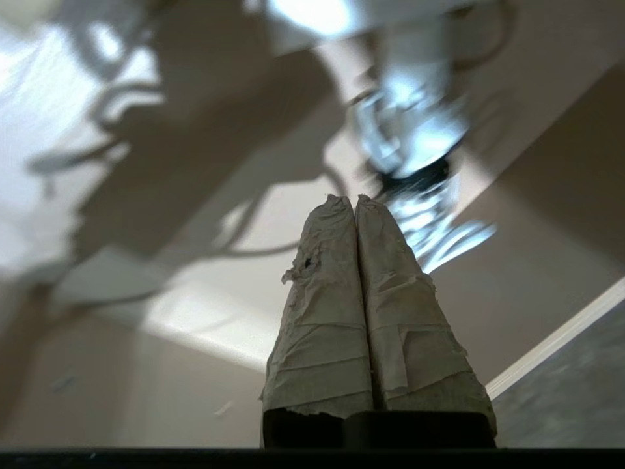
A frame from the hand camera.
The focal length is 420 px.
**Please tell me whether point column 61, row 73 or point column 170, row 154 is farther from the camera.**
point column 170, row 154

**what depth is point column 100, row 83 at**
8 inches

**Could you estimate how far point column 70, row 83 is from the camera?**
8 inches

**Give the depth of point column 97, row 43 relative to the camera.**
8 inches

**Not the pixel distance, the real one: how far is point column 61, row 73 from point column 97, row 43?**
1 inch

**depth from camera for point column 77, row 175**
9 inches

